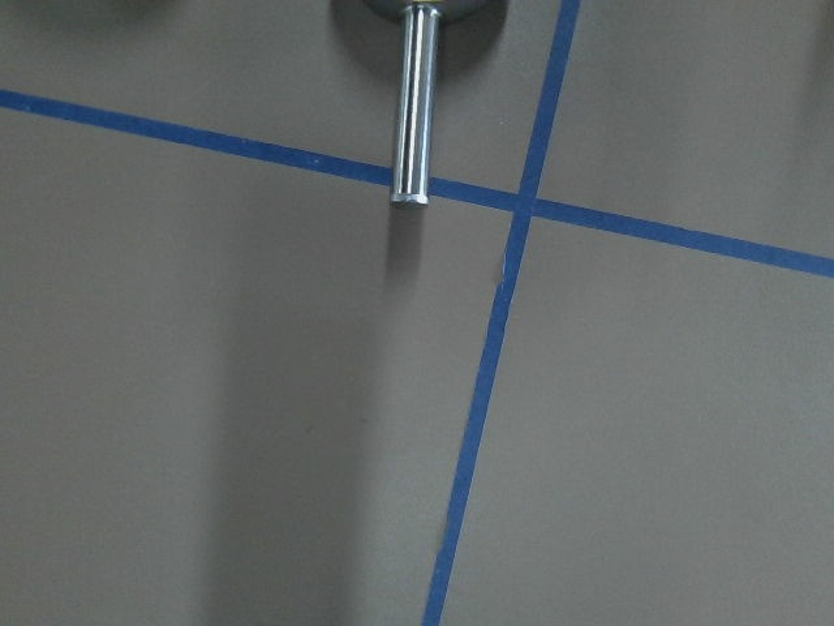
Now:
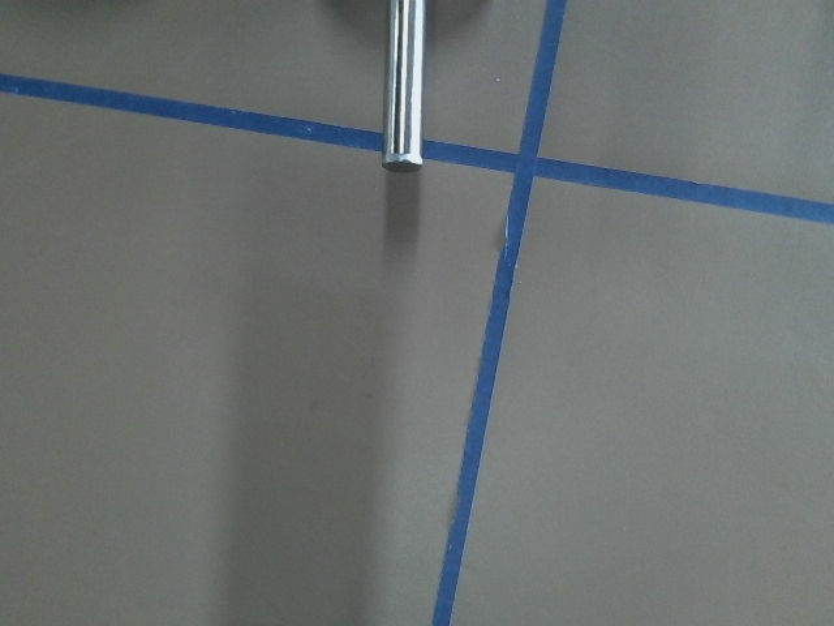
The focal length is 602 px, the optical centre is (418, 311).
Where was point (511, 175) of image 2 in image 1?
[510, 214]
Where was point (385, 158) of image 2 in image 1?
[392, 197]
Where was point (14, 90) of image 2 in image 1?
[27, 109]
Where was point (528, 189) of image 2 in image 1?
[526, 228]
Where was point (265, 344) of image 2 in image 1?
[264, 367]
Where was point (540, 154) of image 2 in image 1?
[538, 195]
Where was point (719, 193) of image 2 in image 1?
[707, 240]
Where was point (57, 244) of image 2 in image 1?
[63, 261]
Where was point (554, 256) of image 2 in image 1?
[548, 293]
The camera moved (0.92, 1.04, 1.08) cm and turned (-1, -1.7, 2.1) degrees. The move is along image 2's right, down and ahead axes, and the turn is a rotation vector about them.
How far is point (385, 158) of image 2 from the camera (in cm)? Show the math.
Match in image 1: (392, 197)
Lens distortion: small
Without the rotation = (392, 197) rotated by (1, 1.7, -2.1) degrees = (405, 187)
Disparity in y = 187 − 158 = 29 px
Pixels from centre = 187 − 311 = -124 px
Depth = (focal length × move down − pixels from centre × move ahead) ÷ disparity = (602 × 1.04 − (-124) × 1.08) ÷ 29 = (626.08 − (-133.92)) ÷ 29 = 760 ÷ 29 = 26.2 cm
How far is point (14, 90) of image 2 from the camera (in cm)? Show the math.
Match in image 1: (27, 109)
Lens distortion: small
Without the rotation = (27, 109) rotated by (1, 1.7, -2.1) degrees = (43, 115)
Disparity in x = 43 − 14 = 29 px
Pixels from centre = 43 − 418 = -375 px
Depth = (focal length × move right − pixels from centre × move ahead) ÷ disparity = (602 × 0.92 − (-375) × 1.08) ÷ 29 = (553.84 − (-405)) ÷ 29 = 958.84 ÷ 29 = 33.1 cm
